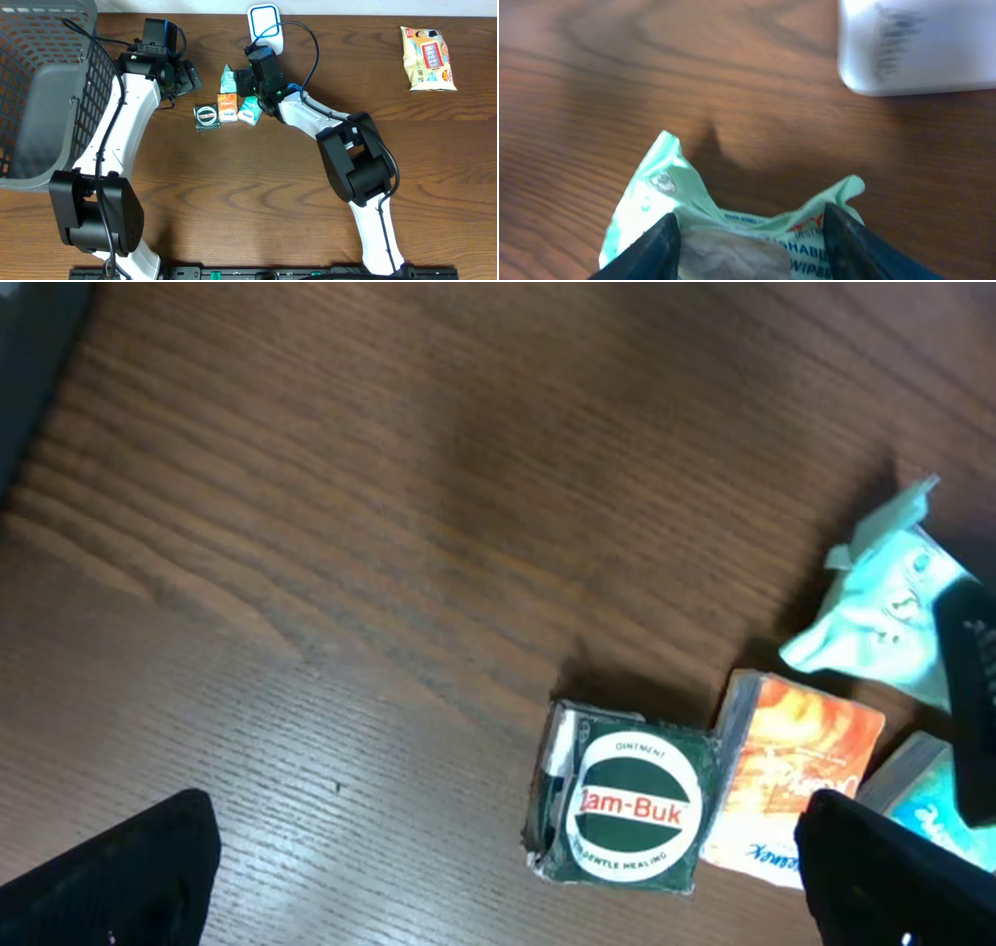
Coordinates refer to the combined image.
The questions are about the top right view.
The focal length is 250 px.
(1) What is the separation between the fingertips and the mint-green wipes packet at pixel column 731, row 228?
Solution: 0.6 cm.
